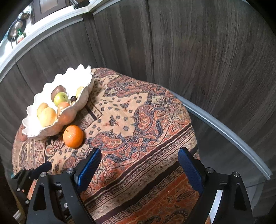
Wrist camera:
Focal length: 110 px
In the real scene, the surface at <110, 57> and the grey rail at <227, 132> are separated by 57.8 cm, point to point.
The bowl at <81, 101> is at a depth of 20.4 cm.
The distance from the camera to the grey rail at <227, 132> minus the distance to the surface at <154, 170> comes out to 7.5 cm.
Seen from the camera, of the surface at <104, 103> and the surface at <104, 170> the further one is the surface at <104, 103>.
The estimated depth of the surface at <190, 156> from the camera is 8.8 cm.
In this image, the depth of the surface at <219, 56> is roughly 13.7 cm.
